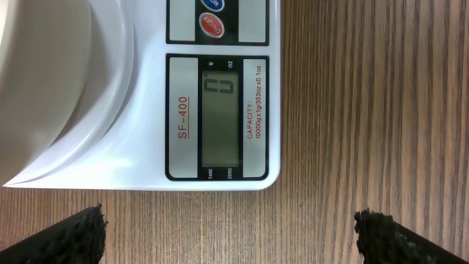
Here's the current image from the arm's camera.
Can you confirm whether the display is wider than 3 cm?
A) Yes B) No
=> B)
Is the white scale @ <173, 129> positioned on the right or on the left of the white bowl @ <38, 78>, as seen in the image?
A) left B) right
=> B)
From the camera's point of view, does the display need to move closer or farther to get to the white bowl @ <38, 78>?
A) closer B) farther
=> A)
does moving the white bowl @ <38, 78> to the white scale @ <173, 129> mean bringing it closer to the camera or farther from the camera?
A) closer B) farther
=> B)
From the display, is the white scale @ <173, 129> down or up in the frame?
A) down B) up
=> A)
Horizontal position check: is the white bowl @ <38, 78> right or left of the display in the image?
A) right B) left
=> B)
